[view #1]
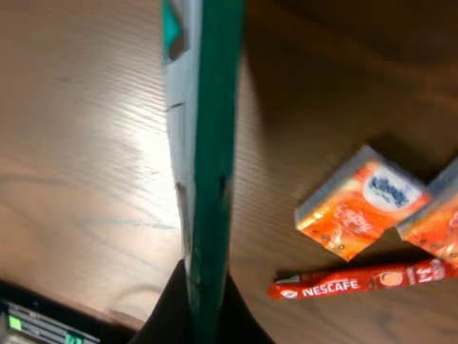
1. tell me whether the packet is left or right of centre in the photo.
Right
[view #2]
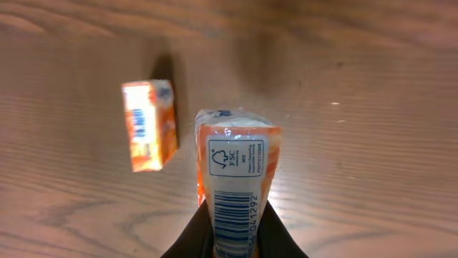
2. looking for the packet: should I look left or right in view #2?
Left
